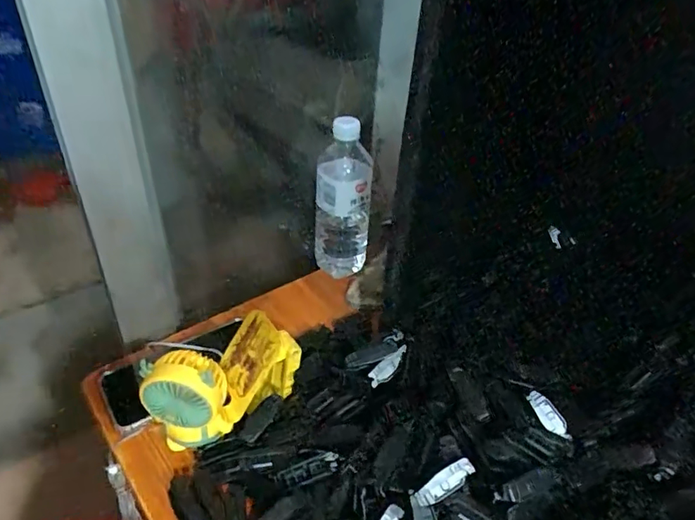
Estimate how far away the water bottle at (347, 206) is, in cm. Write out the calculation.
Opposite edges: (347, 115), (340, 278)
Physical span ≈ 21.2 cm
Apparent span = √((347 − 340)² + (278 − 115)²) = 163 px
Focal length ≈ 500 px
Distance from the camera = focal length × physical span / apparent span = 500 × 21.2 / 163 = 65.0 cm
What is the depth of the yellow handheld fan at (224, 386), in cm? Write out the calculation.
Opposite edges: (148, 414), (300, 347)
Physical span ≈ 15.1 cm
Apparent span = √((300 − 148)² + (414 − 347)²) = 166 px
Distance from the camera = focal length × physical span / apparent span = 500 × 15.1 / 166 = 45.5 cm
